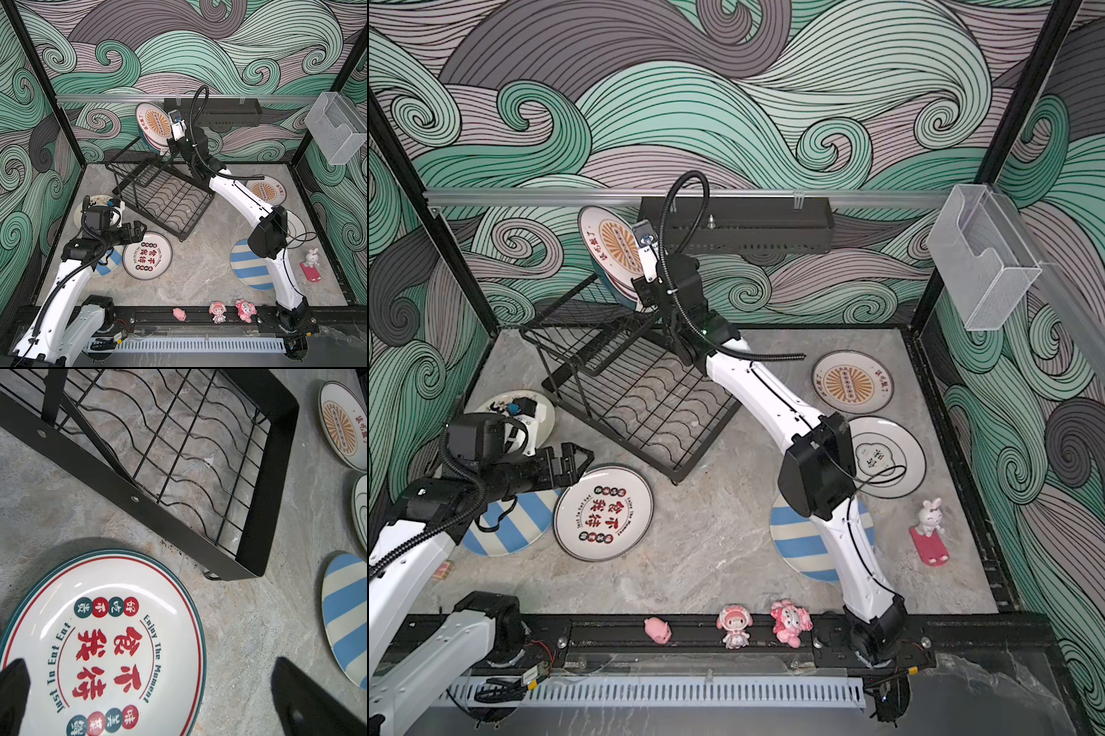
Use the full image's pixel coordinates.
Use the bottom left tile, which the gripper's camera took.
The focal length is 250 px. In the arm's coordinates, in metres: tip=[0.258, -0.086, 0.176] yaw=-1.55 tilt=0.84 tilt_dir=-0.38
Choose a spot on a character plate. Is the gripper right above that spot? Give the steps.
Character plate: pixel (107, 635)
Going straight down, the gripper lands at: (77, 631)
Offset right in the picture ≈ 0.029 m
Offset up in the picture ≈ -0.005 m
Picture right, in the arm's axes = (cos(yaw), sin(yaw)) = (cos(-1.55), sin(-1.55)) = (0.021, -1.000)
Picture up, in the arm's axes = (-sin(yaw), cos(yaw)) = (1.000, 0.021)
Move = offset right × picture right + offset up × picture up = 0.029 × (0.021, -1.000) + (-0.005) × (1.000, 0.021) = (-0.004, -0.029) m
Goal = tip + move = (0.258, -0.086) + (-0.004, -0.029) = (0.254, -0.115) m
Distance to move = √((-0.004)² + (-0.029)²) = 0.029 m
Lined up (within 0.02 m)? 0.029 ≥ 0.02, so no
